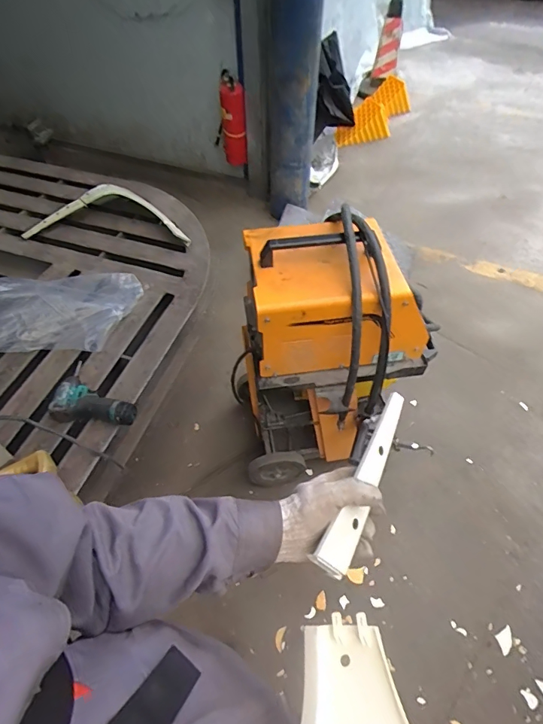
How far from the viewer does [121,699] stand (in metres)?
0.280

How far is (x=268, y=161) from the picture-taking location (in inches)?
88.47

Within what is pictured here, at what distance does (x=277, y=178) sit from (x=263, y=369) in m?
1.523

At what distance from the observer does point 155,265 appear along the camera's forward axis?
1383 mm

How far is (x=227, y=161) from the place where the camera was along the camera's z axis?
2.337 m

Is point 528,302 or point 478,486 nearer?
point 478,486

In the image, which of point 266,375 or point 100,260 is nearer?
point 266,375

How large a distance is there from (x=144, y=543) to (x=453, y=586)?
126.2 cm

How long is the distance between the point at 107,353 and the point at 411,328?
813 millimetres

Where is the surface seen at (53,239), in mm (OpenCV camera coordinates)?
(-735, -413, 1423)

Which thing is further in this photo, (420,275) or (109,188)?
(420,275)

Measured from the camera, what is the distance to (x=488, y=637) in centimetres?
123.9

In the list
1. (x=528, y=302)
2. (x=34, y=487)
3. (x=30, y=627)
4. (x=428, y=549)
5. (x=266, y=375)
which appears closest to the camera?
(x=30, y=627)

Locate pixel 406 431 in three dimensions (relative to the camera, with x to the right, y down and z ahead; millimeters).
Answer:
(509, 262, 1590)

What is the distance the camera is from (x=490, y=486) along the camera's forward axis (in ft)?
4.948

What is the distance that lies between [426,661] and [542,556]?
1.684 feet

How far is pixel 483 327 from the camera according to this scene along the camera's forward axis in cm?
193.2

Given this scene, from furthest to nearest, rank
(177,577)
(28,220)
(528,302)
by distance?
(528,302)
(28,220)
(177,577)

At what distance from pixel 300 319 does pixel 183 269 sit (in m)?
0.651

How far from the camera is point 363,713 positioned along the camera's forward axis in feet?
1.225

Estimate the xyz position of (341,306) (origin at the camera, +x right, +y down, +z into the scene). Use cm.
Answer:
(15.0, -11.8, 90.1)

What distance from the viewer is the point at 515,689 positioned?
1163mm

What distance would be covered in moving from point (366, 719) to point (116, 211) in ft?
5.132
